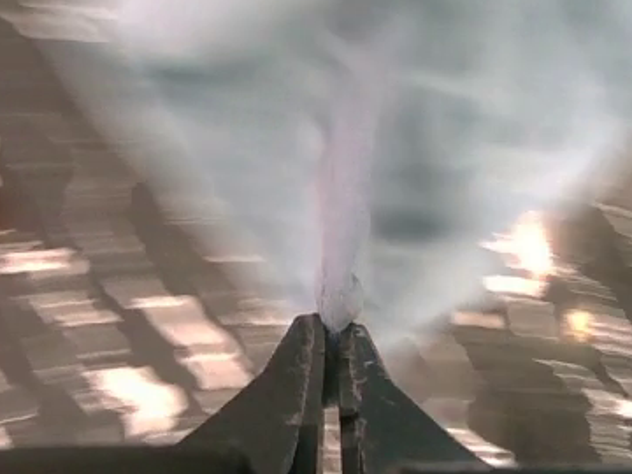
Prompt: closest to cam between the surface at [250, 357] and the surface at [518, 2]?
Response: surface at [518, 2]

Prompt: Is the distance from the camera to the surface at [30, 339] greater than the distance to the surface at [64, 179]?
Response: yes

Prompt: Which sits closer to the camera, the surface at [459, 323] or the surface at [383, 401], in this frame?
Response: surface at [383, 401]

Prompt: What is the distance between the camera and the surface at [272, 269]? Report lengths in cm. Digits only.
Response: 28.2

